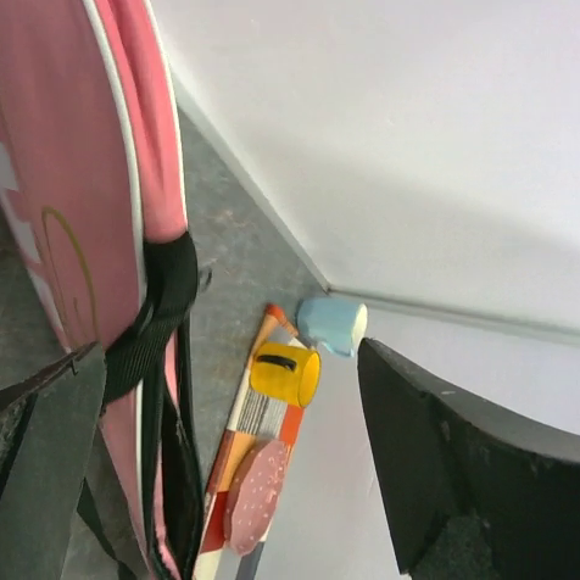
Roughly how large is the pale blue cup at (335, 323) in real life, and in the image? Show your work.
Real span ≈ 12.2 cm
Edges: (297, 311), (363, 333)
Apparent span = sqrt((363 - 297)^2 + (333 - 311)^2) = 70 px
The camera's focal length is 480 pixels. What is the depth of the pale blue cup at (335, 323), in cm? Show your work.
Depth = focal length * real span / apparent span = 480 * 12.2 / 70 = 83.7 cm
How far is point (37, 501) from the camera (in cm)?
10.0
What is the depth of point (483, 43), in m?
0.360
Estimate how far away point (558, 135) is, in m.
0.430
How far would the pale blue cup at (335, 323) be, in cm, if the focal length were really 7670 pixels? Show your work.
Depth = focal length * real span / apparent span = 7670 * 12.2 / 70 = 1336.8 cm
